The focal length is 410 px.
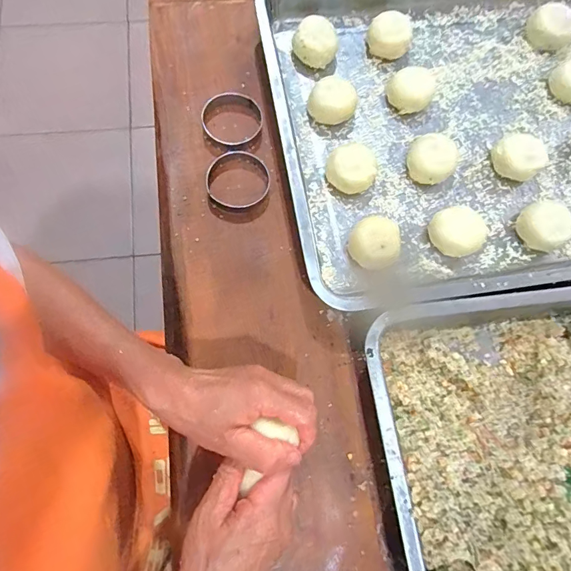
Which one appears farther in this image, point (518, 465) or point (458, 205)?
point (458, 205)

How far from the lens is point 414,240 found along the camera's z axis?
17.39 inches

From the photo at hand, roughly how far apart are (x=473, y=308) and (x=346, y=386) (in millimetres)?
137

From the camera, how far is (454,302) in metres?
0.39

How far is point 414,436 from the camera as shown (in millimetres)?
367

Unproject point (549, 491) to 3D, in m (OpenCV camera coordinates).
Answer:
(0.196, 0.154, 0.322)

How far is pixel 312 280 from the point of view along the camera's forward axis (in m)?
0.38

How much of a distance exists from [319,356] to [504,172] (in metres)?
0.29

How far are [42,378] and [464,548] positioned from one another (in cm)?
33.1

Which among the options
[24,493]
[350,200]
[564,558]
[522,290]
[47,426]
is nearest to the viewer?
[24,493]

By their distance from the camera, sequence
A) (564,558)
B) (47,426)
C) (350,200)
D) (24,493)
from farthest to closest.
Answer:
(350,200) > (564,558) > (47,426) > (24,493)

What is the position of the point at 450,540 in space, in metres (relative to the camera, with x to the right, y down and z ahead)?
(0.126, 0.196, 0.326)

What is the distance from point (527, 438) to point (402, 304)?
141mm

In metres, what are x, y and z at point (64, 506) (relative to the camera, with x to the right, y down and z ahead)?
(-0.138, 0.138, 0.248)

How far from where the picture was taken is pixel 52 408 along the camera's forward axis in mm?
266

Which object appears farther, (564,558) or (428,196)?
(428,196)

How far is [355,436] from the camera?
0.38 metres

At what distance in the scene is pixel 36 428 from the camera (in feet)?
0.82

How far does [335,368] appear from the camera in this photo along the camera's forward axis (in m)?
0.40

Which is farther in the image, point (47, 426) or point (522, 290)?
point (522, 290)

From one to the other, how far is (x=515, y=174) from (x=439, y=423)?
11.44 inches

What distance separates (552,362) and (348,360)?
0.621 ft

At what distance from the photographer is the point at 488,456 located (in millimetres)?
342
